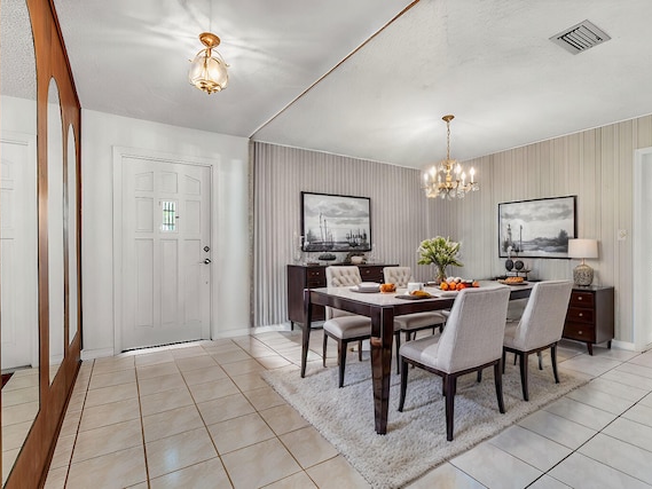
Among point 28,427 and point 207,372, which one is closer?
point 28,427

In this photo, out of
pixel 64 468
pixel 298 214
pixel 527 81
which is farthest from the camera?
pixel 298 214

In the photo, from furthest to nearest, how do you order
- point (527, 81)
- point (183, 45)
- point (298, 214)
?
point (298, 214) > point (527, 81) > point (183, 45)

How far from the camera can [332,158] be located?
17.4 feet

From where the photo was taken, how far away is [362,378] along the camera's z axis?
9.73 ft

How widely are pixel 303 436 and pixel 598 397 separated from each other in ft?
7.42

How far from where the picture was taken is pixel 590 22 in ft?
7.29

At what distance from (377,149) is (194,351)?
3593 mm

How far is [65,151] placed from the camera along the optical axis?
2596 millimetres

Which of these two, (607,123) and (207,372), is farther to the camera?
(607,123)

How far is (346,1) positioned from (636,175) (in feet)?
12.2

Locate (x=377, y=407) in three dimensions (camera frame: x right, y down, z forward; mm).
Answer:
(314, 992, 2121)

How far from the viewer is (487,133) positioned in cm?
435

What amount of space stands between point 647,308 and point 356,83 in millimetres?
4148

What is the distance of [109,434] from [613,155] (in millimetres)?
5425

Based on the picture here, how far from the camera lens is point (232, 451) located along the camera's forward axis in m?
1.98

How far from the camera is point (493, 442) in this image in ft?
6.68

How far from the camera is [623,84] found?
3052 millimetres

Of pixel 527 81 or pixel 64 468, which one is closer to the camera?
pixel 64 468

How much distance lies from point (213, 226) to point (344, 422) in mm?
2914

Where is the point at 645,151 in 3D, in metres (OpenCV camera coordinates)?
(3.44, -1.00, 3.73)

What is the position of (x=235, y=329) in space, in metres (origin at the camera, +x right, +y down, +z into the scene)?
(-1.16, 1.09, 4.49)

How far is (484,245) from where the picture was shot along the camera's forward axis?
5.38 m
